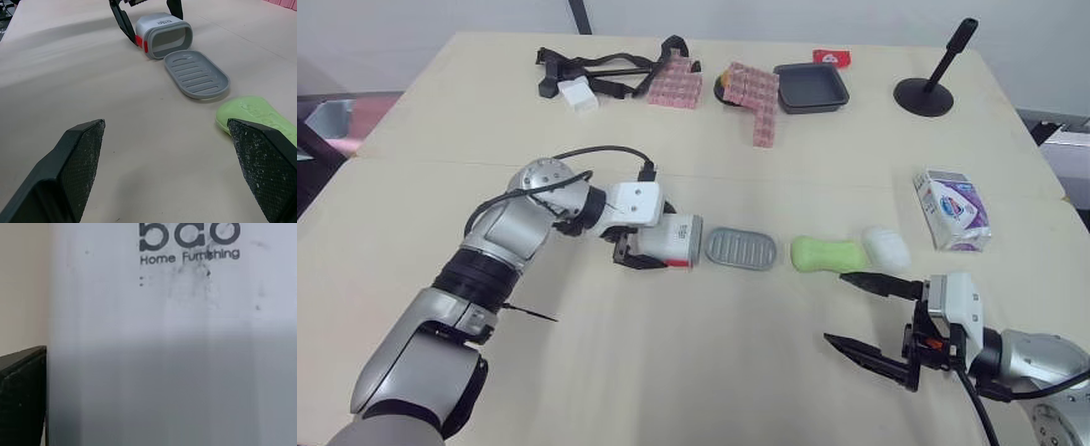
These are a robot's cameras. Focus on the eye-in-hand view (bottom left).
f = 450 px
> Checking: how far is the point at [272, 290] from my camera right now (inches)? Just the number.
3.1
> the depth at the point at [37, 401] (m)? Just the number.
0.087
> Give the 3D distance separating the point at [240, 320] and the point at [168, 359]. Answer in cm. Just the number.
1.4
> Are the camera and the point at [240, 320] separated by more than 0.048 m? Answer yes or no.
yes
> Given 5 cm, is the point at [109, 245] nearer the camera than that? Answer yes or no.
no
